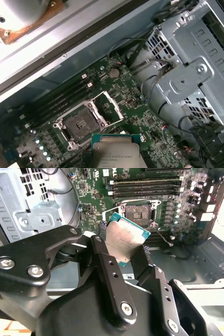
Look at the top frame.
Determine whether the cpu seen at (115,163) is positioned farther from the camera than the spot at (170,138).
No
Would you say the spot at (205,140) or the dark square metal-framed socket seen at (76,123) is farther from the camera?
The dark square metal-framed socket seen at (76,123), I'd say.
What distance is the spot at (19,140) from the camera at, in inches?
Its depth is about 13.2 in.
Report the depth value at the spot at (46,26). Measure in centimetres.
Around 38.1 cm.
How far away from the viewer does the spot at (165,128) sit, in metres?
The depth is 0.330 m.
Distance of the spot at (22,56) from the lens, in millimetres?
The spot at (22,56) sits about 373 mm away.
